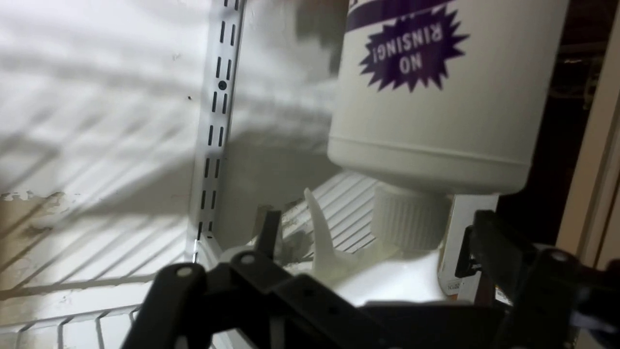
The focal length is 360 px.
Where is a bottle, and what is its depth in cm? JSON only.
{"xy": [446, 66], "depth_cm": 11.1}
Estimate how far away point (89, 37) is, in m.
0.28
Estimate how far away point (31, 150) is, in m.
0.27
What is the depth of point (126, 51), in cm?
29.5
